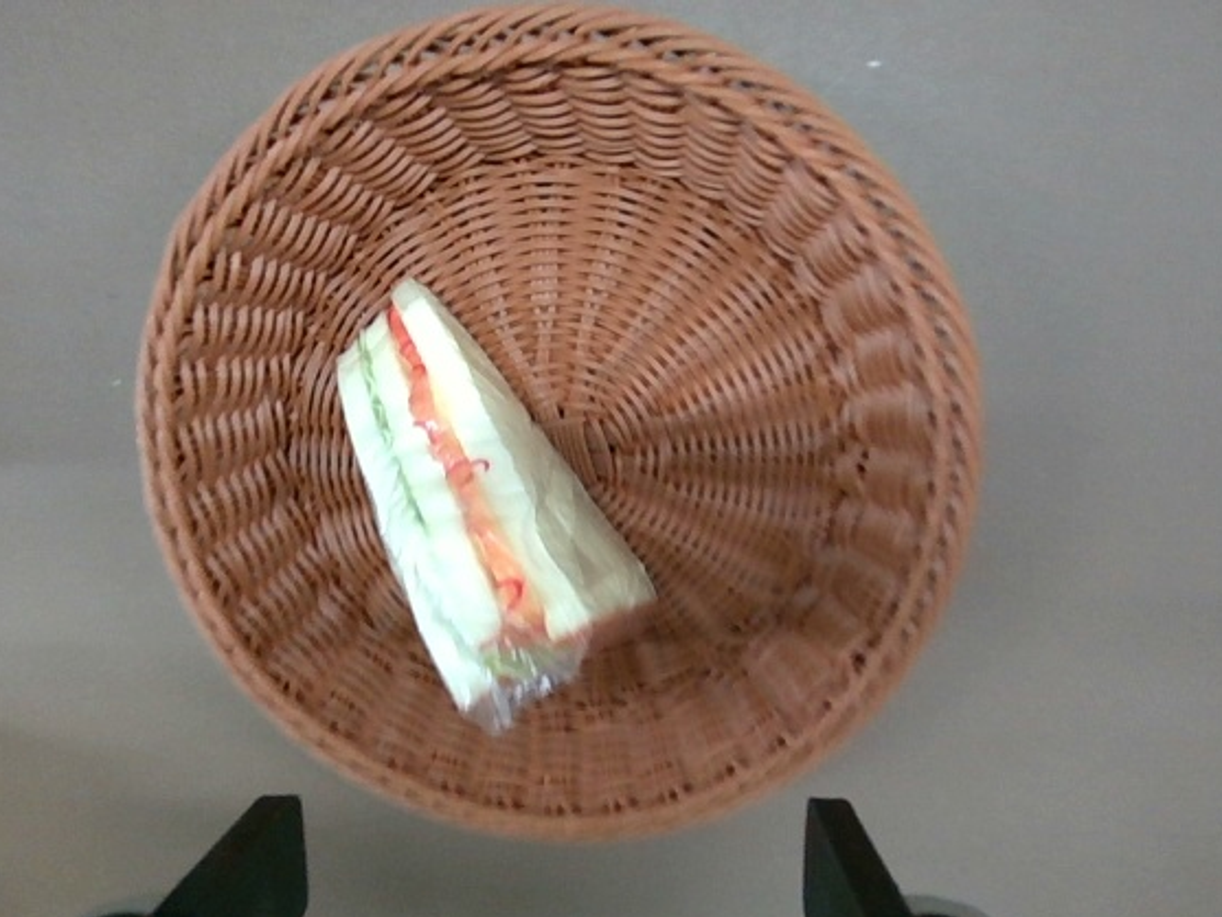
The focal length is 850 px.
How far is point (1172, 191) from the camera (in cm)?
31.0
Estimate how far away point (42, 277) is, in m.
0.333
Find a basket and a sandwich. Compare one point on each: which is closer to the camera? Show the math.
Basket: at (795, 330), depth ≈ 31.7 cm
Sandwich: at (483, 518), depth ≈ 24.9 cm
Depths: 24.9 < 31.7
Closer to the camera: sandwich
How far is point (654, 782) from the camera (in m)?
0.338
